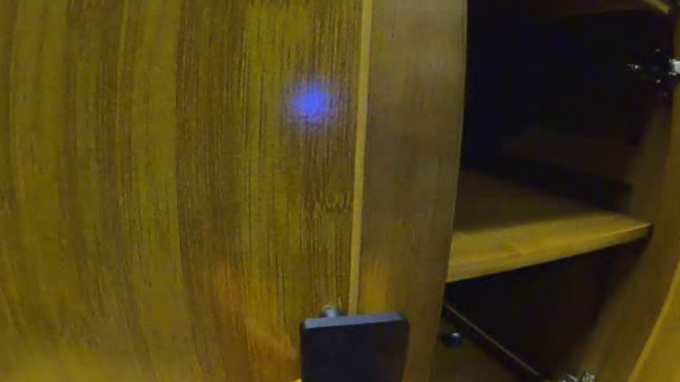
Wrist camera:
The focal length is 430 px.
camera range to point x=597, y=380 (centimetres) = 32.7
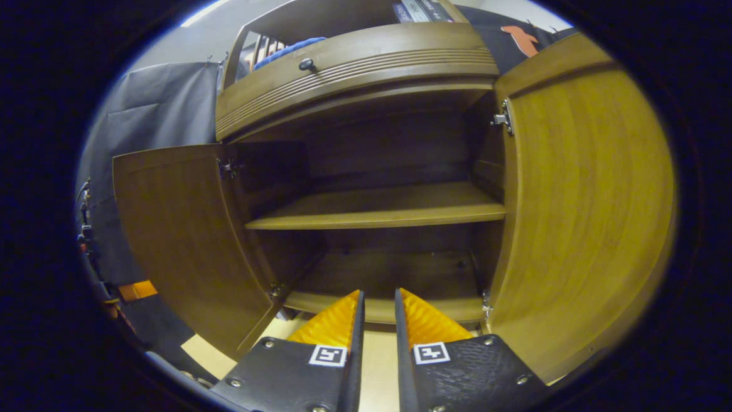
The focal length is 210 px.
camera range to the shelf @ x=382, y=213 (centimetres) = 32.6
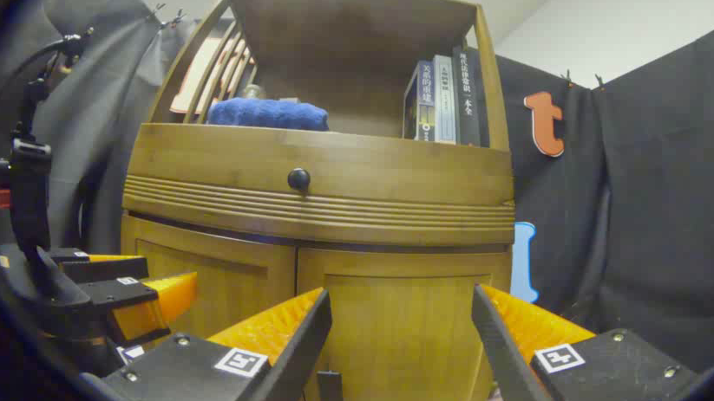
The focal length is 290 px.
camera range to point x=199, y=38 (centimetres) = 36.1
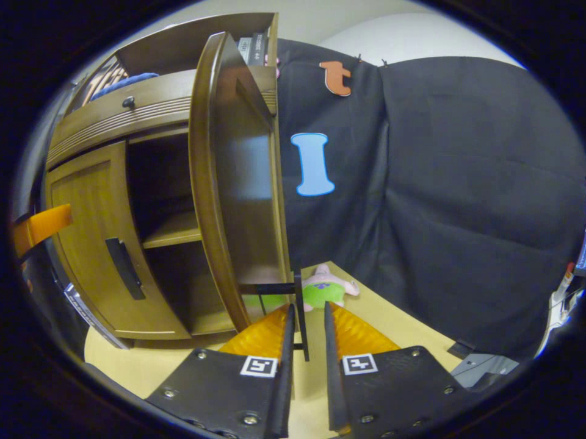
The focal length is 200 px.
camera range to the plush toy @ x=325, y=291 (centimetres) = 54.0
